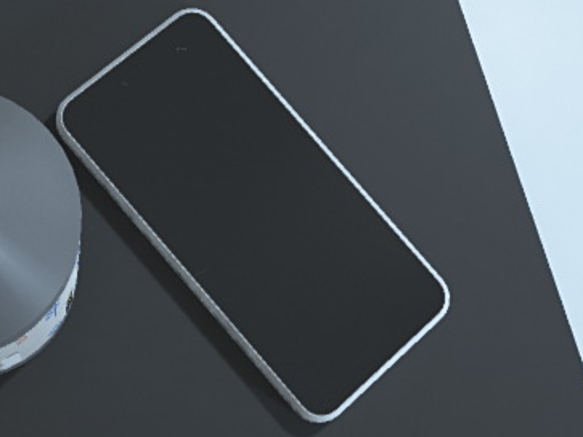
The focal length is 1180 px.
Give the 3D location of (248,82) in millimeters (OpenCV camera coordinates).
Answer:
(-15, -48, 413)

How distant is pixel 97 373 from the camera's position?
393 millimetres

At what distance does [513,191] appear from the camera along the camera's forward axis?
0.433 meters

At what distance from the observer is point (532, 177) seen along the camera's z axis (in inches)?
35.86

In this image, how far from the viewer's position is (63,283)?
0.296 m

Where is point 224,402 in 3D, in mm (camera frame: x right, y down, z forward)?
(-23, 62, 399)

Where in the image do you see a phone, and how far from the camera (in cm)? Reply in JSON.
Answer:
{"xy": [254, 214], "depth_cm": 40.5}

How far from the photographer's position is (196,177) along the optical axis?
40.3cm

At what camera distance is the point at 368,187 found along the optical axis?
1.388 feet

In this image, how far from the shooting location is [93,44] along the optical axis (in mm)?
414

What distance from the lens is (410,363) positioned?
0.414 m
